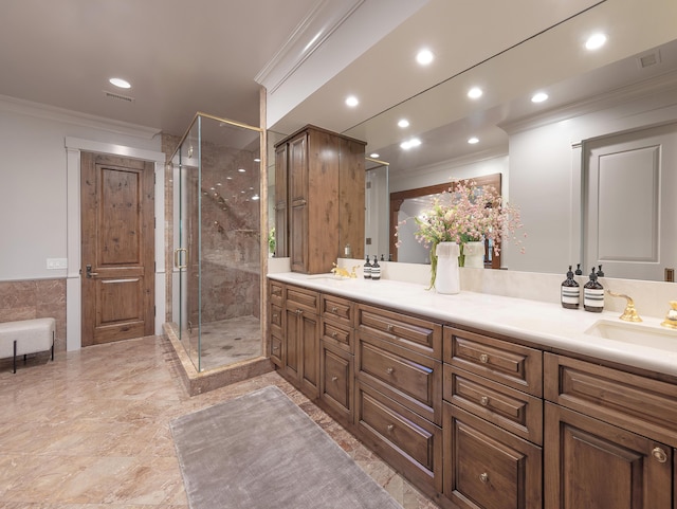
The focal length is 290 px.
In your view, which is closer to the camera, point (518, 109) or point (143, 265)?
point (518, 109)

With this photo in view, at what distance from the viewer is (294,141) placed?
2.94 m

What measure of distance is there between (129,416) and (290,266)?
1762mm

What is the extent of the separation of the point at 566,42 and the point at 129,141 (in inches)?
180

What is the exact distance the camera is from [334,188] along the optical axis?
9.62 feet

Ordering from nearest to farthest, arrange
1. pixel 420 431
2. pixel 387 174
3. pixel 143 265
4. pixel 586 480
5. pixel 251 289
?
1. pixel 586 480
2. pixel 420 431
3. pixel 387 174
4. pixel 251 289
5. pixel 143 265

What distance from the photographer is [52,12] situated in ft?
6.38

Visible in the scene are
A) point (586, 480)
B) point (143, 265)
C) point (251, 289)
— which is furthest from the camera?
point (143, 265)

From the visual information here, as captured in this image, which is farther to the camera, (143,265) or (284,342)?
(143,265)

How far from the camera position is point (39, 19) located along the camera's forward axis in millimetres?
2002

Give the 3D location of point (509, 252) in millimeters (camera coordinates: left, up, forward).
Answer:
(-997, 12, 1717)

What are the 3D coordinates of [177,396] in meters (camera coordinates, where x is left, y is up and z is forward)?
(1.35, -1.18, 2.46)

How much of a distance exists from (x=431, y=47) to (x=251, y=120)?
103 inches

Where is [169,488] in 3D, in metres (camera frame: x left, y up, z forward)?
(0.88, -1.21, 1.53)

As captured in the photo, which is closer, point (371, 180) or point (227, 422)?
point (227, 422)

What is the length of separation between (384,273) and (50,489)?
2.40 metres

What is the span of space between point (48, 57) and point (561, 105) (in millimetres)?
3744

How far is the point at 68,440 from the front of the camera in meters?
1.89

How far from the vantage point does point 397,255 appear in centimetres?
244

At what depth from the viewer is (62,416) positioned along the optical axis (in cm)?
216

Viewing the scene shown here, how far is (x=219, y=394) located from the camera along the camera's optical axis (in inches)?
98.4

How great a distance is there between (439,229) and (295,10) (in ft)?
5.69

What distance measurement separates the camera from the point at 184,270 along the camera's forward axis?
129 inches
